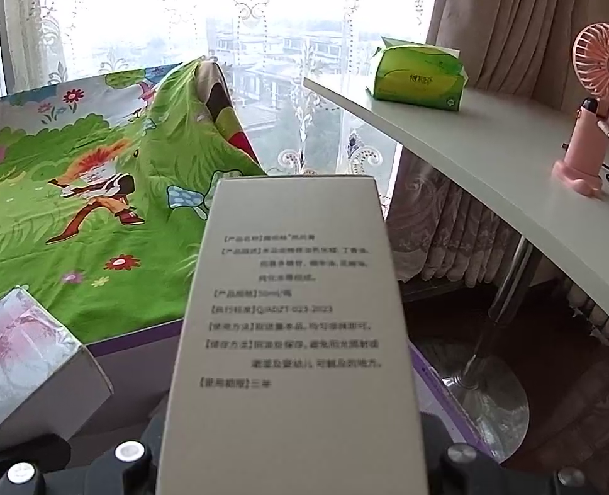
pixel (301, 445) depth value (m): 0.07
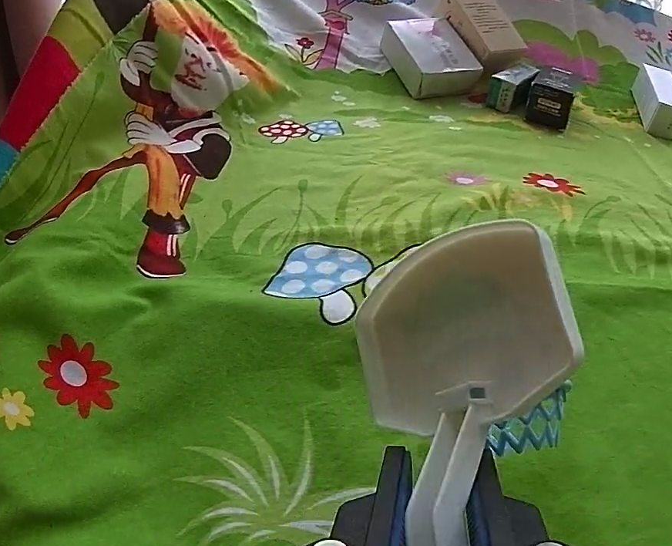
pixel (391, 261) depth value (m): 0.23
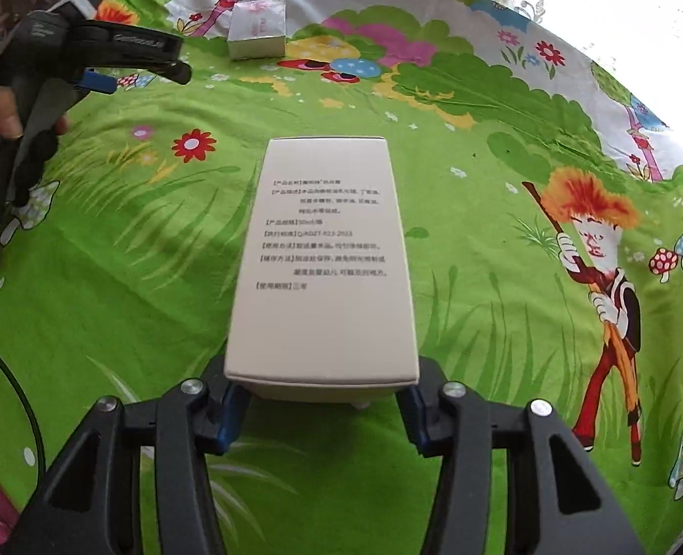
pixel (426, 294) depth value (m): 0.15
